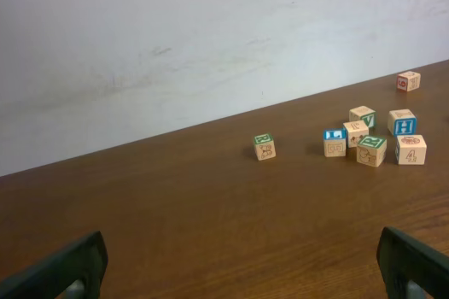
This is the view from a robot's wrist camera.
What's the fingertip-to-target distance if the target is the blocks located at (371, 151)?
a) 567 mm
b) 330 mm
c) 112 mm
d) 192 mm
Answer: b
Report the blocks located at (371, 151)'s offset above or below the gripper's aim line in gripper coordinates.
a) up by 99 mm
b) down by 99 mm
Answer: b
